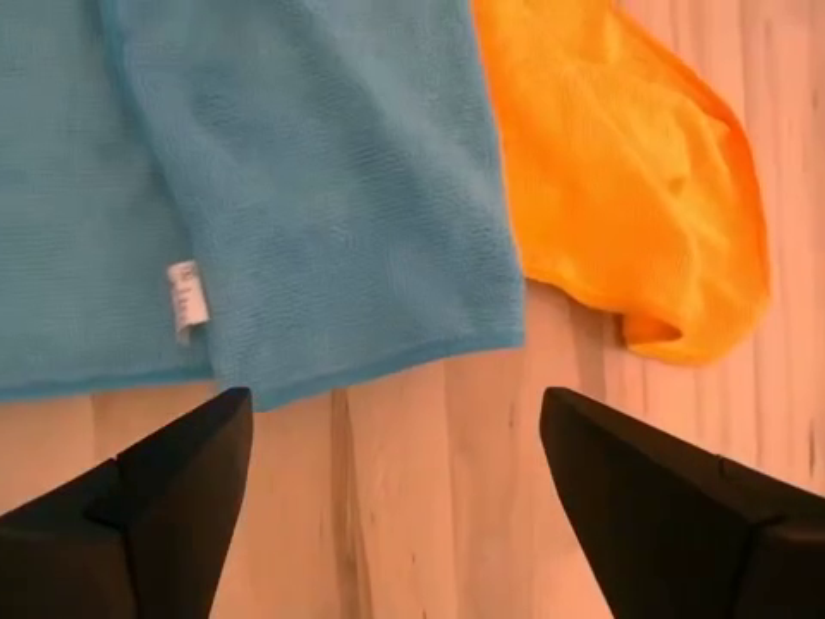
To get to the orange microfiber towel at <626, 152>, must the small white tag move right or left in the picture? right
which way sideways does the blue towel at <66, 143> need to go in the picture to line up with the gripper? right
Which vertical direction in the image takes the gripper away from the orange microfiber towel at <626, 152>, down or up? down
